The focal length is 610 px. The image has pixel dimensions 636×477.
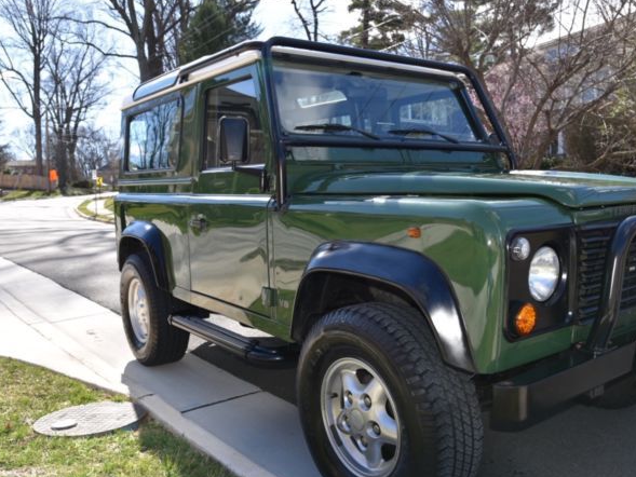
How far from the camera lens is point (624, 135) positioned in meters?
14.6

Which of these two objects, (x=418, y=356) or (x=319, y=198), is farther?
(x=319, y=198)

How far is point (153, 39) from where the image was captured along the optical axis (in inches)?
971

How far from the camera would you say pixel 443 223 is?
2.19 m

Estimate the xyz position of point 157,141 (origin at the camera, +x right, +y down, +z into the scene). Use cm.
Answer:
(-117, -70, 449)

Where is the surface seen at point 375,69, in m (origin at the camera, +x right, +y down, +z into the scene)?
(0.34, -0.99, 3.56)

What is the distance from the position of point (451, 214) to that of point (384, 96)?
5.11 ft

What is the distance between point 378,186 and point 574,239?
914 millimetres

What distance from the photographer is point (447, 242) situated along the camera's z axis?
7.13 ft

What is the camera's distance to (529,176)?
119 inches

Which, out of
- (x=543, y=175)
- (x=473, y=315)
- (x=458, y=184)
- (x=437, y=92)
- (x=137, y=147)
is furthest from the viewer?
(x=137, y=147)

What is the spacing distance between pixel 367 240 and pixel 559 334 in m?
0.83

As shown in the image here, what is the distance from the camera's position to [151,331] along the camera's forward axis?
14.6 ft

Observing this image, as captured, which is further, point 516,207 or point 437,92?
point 437,92

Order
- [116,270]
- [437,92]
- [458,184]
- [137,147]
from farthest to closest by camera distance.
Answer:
[116,270] → [137,147] → [437,92] → [458,184]

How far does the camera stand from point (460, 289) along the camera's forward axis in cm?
213

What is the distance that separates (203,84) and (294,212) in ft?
4.40

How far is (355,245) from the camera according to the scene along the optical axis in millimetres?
2521

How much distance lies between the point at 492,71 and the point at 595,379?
11.3 meters

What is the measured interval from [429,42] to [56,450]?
981 centimetres

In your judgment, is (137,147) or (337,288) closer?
(337,288)

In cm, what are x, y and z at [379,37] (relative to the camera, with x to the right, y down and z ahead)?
(159, -518, 1569)

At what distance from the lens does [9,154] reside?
3063 inches
